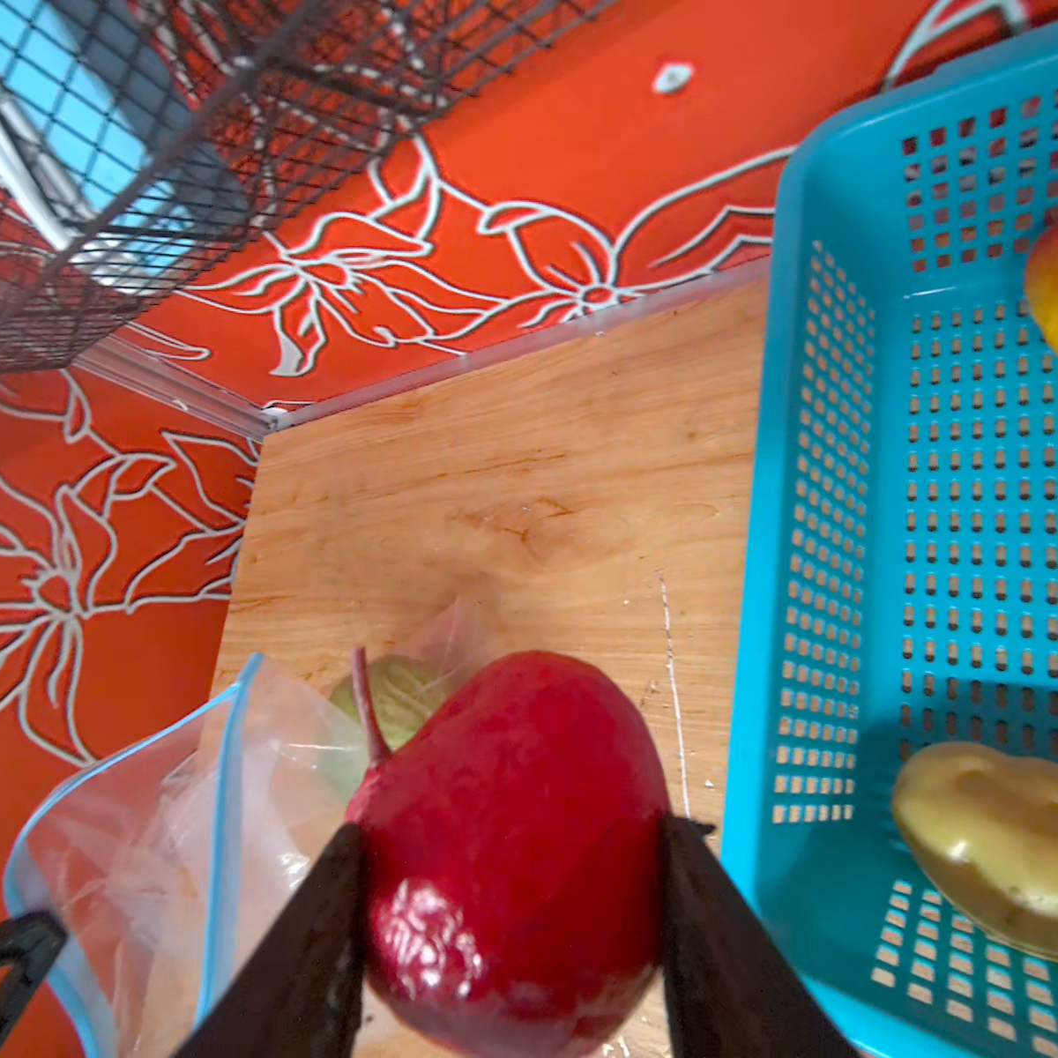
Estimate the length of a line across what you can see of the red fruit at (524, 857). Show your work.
True size ≈ 4.1 cm
Opposite edges: (366, 877), (659, 840)
Apparent size = √((659 − 366)² + (877 − 840)²) = 295 px
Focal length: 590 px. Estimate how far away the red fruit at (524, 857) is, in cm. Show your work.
Distance = focal length × true size ÷ apparent size = 590 × 4.1 ÷ 295 = 8.2 cm
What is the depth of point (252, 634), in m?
0.656
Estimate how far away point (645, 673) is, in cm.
37.8
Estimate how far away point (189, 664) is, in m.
0.713
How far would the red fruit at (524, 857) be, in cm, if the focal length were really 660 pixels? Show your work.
Distance = focal length × true size ÷ apparent size = 660 × 4.1 ÷ 295 = 9.2 cm
